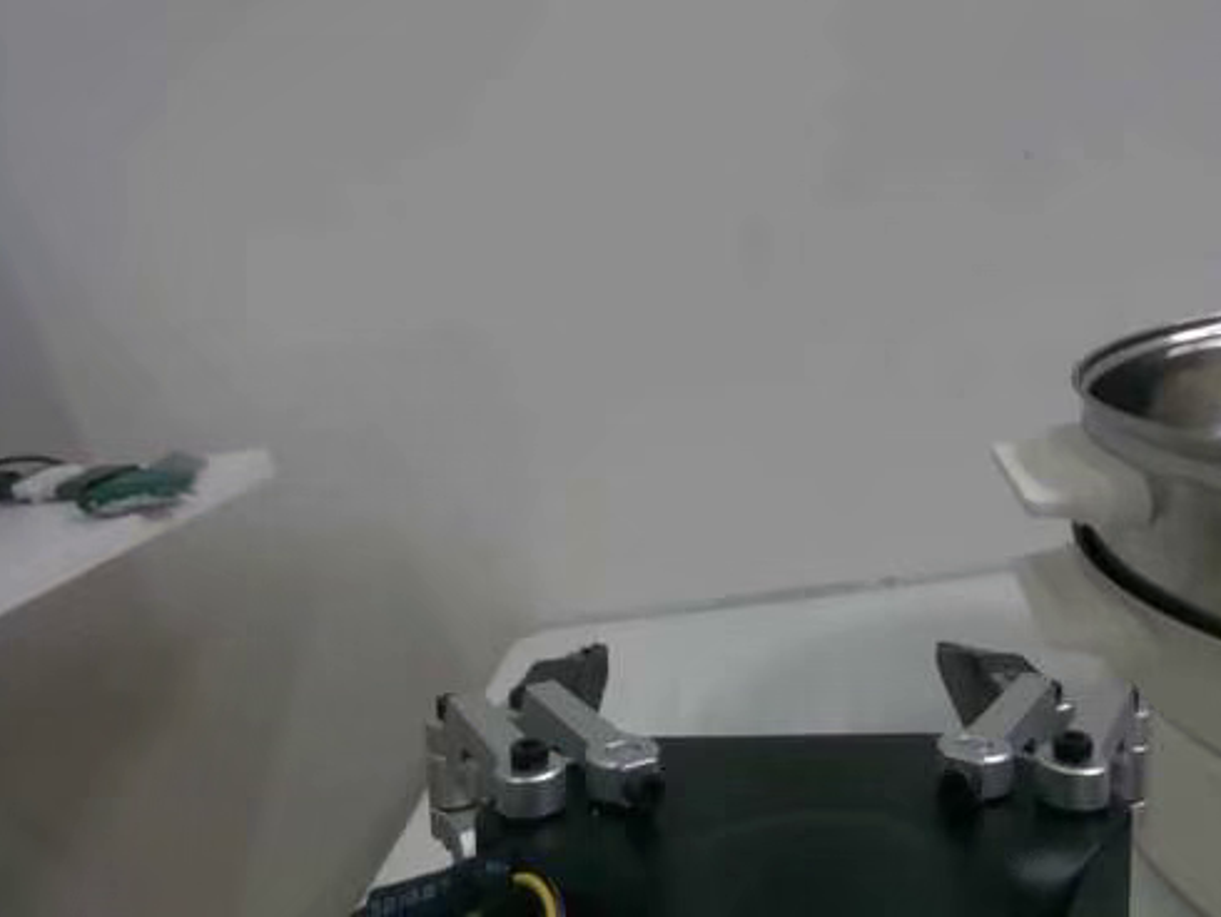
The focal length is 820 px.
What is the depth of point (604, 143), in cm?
59.5
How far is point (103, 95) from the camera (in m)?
0.600
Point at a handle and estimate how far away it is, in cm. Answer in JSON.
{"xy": [1070, 479], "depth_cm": 32.2}
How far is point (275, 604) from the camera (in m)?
0.722
